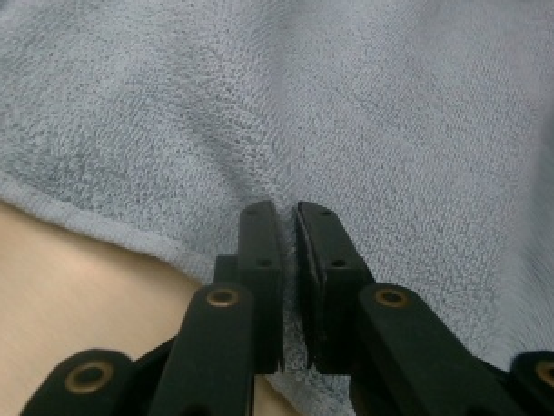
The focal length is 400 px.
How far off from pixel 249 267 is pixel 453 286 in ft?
0.270

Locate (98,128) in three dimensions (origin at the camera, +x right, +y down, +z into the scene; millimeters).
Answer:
(-55, -25, 117)

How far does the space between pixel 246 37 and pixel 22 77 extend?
0.077m

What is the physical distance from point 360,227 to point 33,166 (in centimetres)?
9.9

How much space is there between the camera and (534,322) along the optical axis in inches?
5.59

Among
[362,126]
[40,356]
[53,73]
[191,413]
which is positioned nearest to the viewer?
[191,413]

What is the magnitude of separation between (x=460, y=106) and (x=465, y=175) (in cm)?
3.8

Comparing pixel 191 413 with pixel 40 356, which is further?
pixel 40 356

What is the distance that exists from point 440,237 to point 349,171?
0.038 metres

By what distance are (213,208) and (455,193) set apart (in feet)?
0.318

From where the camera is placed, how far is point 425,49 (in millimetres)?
197

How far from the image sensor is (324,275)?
3.03 inches

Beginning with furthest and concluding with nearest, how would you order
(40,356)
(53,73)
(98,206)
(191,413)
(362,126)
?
(362,126)
(53,73)
(98,206)
(40,356)
(191,413)

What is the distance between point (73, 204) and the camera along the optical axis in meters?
0.101

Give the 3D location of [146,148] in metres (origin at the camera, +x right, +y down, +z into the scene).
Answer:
(-0.040, -0.018, 0.118)

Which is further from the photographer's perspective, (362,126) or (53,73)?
(362,126)

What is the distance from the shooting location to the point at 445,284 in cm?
12.9

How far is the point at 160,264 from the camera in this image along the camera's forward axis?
102 millimetres

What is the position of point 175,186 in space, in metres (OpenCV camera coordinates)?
(-0.030, -0.006, 0.113)

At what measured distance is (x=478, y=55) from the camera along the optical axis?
0.204 meters

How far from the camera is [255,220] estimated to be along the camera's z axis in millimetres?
96

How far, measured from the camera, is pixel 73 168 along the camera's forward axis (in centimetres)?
10.7

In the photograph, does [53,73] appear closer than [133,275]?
No
